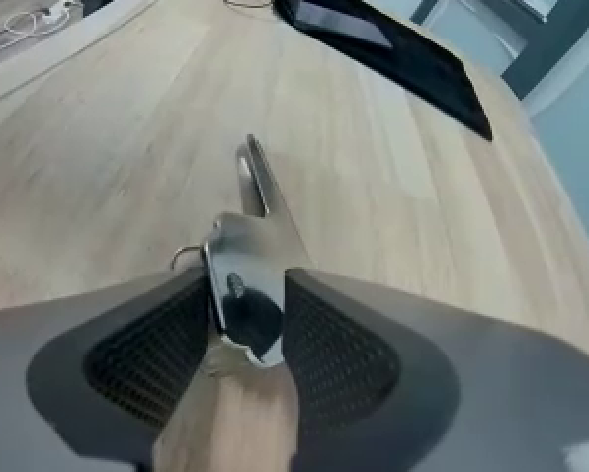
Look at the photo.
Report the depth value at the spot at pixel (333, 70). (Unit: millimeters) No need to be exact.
Approx. 269 mm
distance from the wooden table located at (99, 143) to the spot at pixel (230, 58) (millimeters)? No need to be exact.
Approx. 138 mm
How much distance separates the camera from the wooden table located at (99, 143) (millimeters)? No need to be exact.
Approx. 138 mm
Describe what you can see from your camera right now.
Two dark grey gripper fingers with textured black pads reach in from the bottom of the view, with a shiny metal object between them. Beyond them is a light wooden surface with a flat black object lying near its far edge. In the top left corner, some white cable is visible past the edge of the surface.
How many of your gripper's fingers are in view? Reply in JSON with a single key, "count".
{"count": 2}
